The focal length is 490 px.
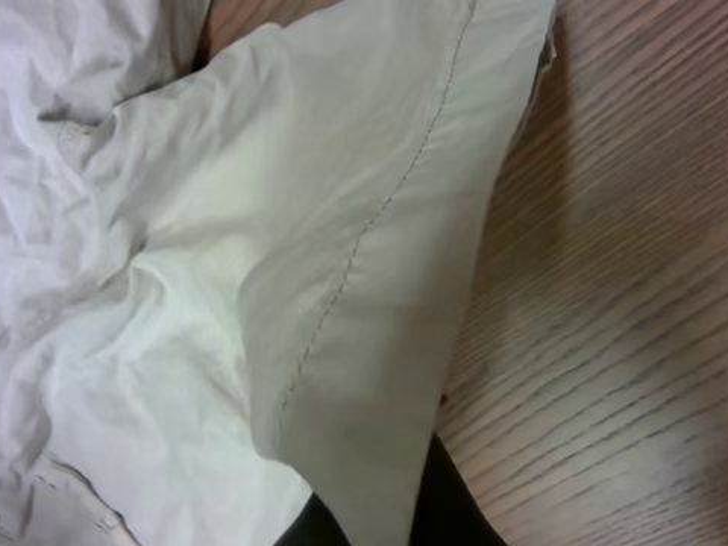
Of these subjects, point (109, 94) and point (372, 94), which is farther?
point (109, 94)

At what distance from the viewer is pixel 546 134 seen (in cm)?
22.6

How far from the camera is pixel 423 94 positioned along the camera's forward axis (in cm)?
23.8

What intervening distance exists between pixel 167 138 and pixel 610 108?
22.8 centimetres

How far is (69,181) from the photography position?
297 millimetres

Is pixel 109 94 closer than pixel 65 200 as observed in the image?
Yes

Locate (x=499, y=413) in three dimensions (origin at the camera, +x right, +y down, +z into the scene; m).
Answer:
(0.073, 0.076, 0.261)

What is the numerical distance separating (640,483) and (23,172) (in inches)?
15.55

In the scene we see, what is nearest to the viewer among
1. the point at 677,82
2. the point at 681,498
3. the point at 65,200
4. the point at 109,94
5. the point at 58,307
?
the point at 677,82

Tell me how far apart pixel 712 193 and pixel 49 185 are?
1.172 ft

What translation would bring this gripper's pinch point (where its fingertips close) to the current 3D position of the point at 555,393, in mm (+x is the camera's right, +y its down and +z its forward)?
(94, 28, 154)

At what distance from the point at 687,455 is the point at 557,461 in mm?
62

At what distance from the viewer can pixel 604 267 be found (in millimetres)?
229

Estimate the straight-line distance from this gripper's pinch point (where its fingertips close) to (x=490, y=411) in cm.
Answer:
18.4

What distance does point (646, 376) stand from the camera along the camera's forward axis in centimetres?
23.2

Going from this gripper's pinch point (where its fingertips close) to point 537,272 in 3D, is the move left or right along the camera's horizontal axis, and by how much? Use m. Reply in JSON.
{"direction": "right", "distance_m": 0.081}

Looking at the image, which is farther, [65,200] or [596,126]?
[65,200]

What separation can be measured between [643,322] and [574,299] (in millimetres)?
34

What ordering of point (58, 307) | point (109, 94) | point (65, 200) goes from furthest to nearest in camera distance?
point (58, 307) → point (65, 200) → point (109, 94)

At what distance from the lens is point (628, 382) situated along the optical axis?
0.773ft

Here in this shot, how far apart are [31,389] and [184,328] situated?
5.35 inches

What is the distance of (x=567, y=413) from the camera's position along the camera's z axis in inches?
9.80

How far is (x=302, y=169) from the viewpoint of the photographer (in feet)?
0.864

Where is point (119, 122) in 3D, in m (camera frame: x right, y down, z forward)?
(-0.134, -0.083, 0.277)

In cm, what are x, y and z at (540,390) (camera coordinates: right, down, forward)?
(9.2, 6.1, 25.1)

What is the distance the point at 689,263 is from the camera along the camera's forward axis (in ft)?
0.709

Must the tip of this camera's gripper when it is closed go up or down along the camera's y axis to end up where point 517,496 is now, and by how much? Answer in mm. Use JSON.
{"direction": "down", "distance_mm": 89}
